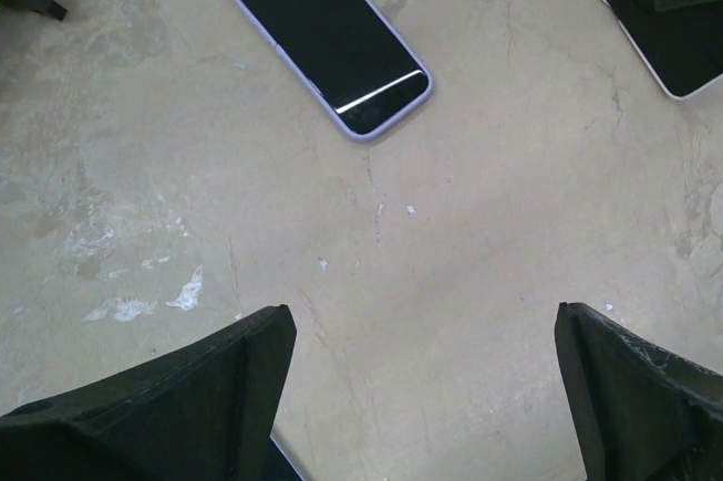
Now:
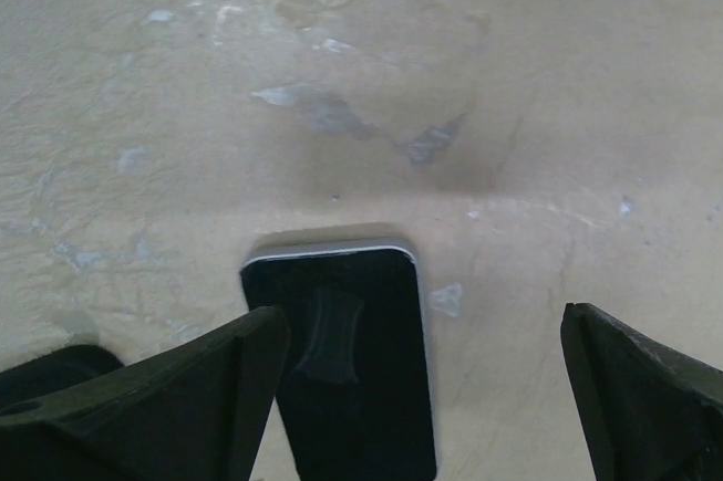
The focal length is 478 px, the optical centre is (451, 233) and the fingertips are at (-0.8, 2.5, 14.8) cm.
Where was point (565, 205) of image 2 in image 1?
[288, 283]
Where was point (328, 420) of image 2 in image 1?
out of view
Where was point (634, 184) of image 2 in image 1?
[318, 249]
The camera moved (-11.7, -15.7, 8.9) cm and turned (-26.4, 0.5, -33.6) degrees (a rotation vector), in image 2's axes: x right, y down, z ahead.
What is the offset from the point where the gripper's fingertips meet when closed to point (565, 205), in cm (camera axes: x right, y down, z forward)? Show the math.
Same point in image 1: (288, 283)
Lens distortion: small
With the camera's turn undone = (288, 283) rotated by (26.4, -0.5, 33.6) degrees = (334, -48)
Parallax in y = -48 - 205 = -253 px
Pixels from centre = -48 - 233 = -281 px
Depth = (focal length * move down - pixels from centre * move ahead) / parallax = (478 * (-15.7) - (-281) * 8.9) / (-253) = (-7504.6 - (-2500.9)) / (-253) = -5003.7 / (-253) = 19.8 cm
Right of the camera = (x - centre x) * depth / focal length = (565 - 451) * 19.8 / 478 = 4.7 cm
Down from the camera = (y - centre y) * depth / focal length = (205 - 233) * 19.8 / 478 = -1.2 cm
From the fingertips = (right, down, depth) - fingertips = (4.7, -1.2, 19.8) - (-0.8, 2.5, 14.8) = (5.5, -3.7, 5.0) cm
Between the fingers? no
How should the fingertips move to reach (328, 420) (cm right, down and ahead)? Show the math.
Same point in image 1: out of view, so can't triangulate
Estimated depth: about 22.2 cm
Right of the camera = (x - centre x) * depth / focal length = (328 - 451) * 22.2 / 478 = -5.7 cm
Down from the camera = (y - centre y) * depth / focal length = (420 - 233) * 22.2 / 478 = 8.7 cm
From the fingertips = (right, down, depth) - fingertips = (-5.7, 8.7, 22.2) - (-0.8, 2.5, 14.8) = (-4.9, 6.2, 7.4) cm
Between the fingers? no
